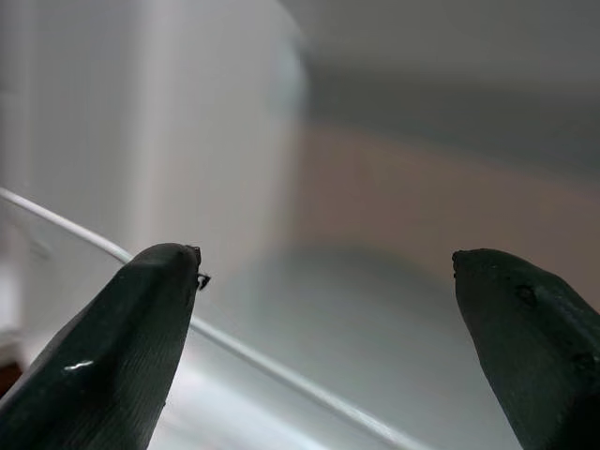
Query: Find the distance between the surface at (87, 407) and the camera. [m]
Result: The camera is 0.054 m from the surface at (87, 407).
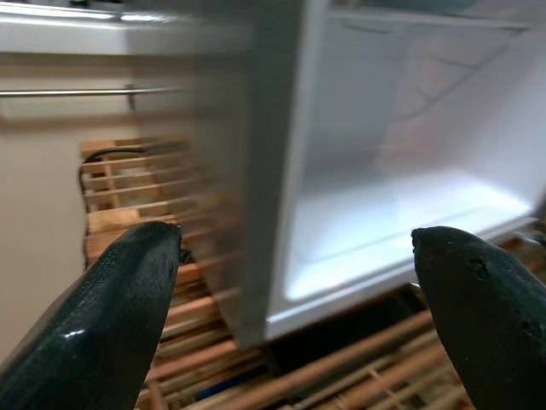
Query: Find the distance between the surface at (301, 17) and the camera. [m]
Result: The camera is 0.150 m from the surface at (301, 17).
